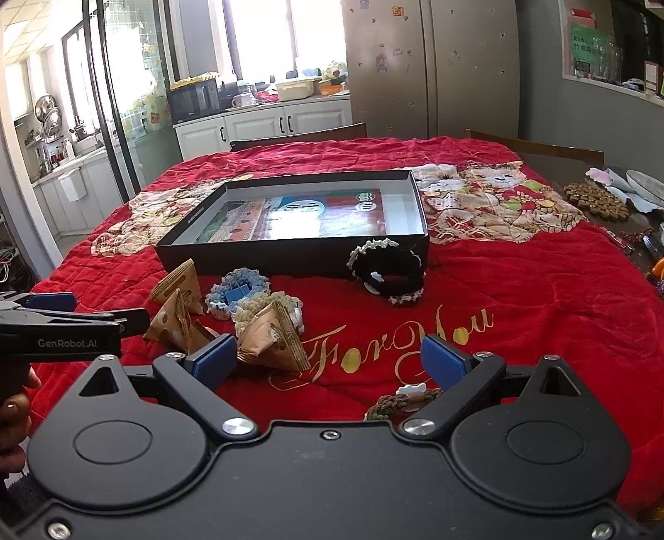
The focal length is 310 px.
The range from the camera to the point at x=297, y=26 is 185.4cm.
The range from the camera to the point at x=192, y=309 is 29.3cm.
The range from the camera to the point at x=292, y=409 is 20.2cm.
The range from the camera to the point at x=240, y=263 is 33.2cm.
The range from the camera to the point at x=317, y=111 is 181.6cm.
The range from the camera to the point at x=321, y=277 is 32.4cm.
